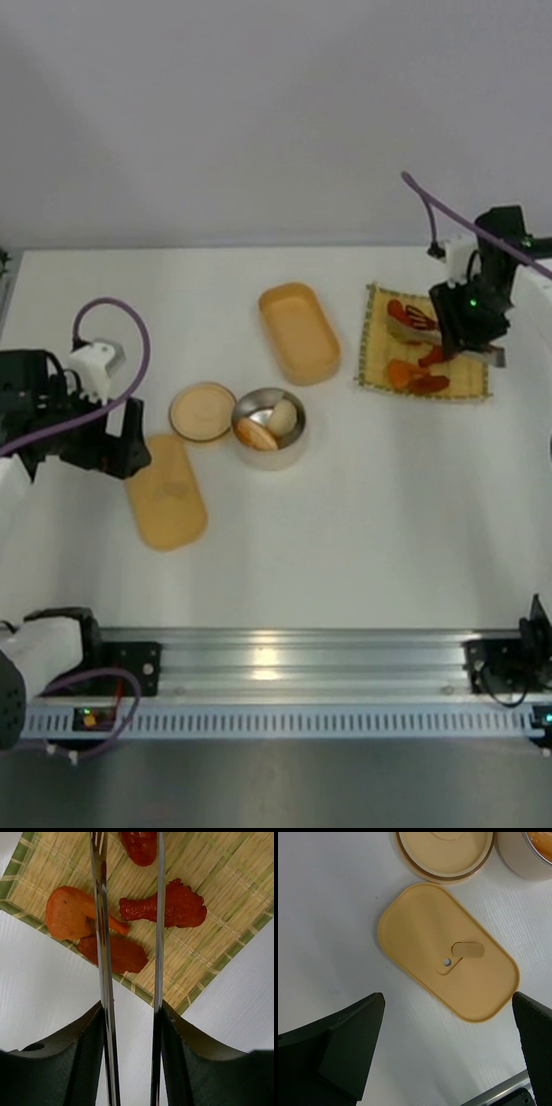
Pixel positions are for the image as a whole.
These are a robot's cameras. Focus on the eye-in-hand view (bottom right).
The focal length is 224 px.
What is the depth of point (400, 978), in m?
0.272
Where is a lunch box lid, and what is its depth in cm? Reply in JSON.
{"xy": [447, 946], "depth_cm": 27.1}
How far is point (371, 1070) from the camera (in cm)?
28.4
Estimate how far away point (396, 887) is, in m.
0.255
